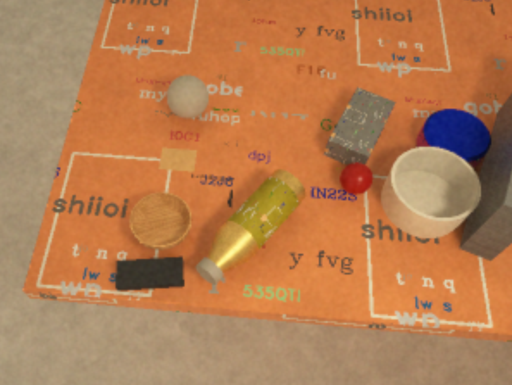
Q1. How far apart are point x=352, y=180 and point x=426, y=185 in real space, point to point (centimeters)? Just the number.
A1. 10.9

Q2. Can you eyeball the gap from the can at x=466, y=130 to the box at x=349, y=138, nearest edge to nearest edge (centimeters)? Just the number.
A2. 4.4

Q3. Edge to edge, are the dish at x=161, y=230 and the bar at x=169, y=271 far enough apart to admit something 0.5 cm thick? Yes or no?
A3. Yes

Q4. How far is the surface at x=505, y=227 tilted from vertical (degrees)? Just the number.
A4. 0

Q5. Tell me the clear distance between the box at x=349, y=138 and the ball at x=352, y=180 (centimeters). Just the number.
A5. 0.8

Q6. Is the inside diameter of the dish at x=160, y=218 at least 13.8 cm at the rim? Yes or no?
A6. No

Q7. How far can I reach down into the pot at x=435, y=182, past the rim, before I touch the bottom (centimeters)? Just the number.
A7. 4.4

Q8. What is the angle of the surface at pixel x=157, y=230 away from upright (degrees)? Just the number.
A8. 90

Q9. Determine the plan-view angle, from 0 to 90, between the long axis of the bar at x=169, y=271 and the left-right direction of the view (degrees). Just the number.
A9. 6

